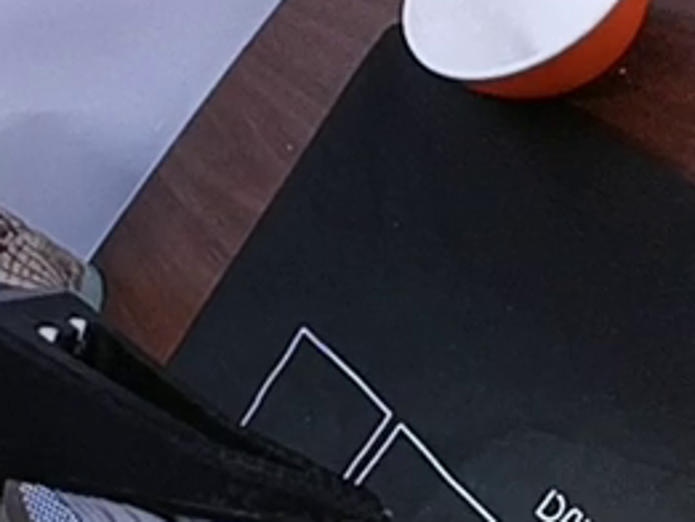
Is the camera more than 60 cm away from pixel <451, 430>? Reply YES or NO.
NO.
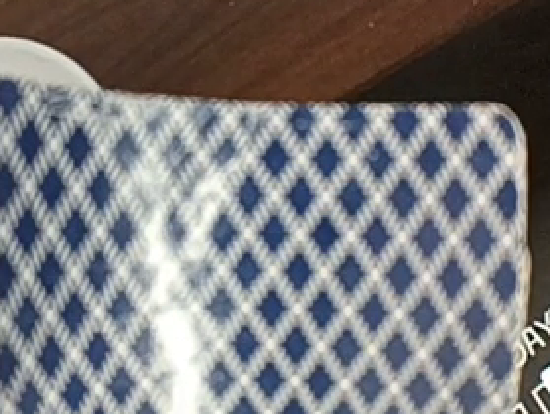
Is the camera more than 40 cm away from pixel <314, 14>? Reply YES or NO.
NO.
